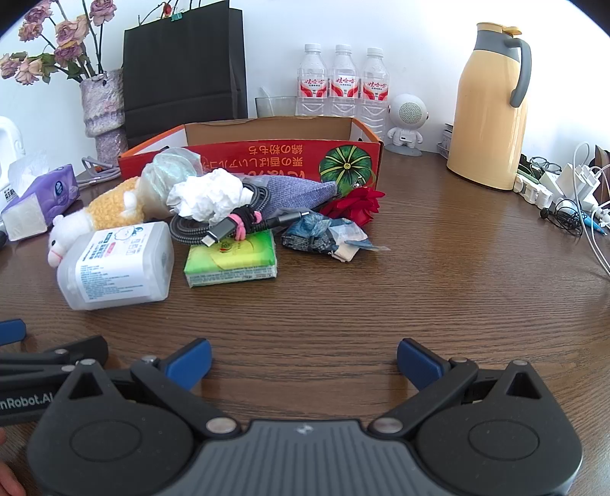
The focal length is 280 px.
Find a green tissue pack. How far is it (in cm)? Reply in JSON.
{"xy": [232, 259], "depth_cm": 18.9}
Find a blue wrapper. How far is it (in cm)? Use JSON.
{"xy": [320, 236], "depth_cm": 22.1}
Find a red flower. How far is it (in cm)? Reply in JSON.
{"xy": [358, 203], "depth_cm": 23.2}
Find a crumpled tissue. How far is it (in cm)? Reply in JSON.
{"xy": [207, 198], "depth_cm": 21.6}
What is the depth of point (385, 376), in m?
0.142
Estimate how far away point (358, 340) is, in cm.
16.2
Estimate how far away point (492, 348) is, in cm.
15.1
